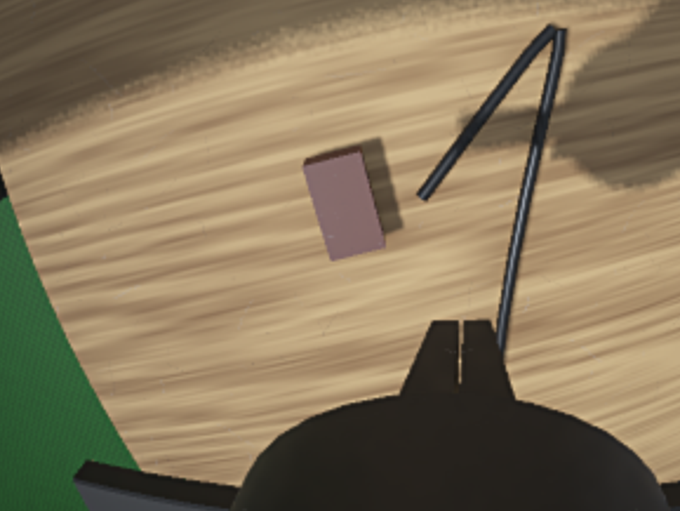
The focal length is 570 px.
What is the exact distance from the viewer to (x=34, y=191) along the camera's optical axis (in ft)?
0.727

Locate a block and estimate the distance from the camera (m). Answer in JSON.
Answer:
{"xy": [344, 203], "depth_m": 0.205}

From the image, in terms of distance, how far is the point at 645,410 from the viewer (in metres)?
0.258

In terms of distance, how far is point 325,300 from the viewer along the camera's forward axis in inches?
9.24

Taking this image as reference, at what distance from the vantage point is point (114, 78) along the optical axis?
0.667ft

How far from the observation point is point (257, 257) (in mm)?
228

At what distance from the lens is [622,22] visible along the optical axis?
187 millimetres

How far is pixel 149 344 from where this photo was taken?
0.246 metres

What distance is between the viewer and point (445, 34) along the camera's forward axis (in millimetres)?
193

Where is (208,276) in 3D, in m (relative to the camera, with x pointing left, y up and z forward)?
(0.054, -0.009, 0.232)
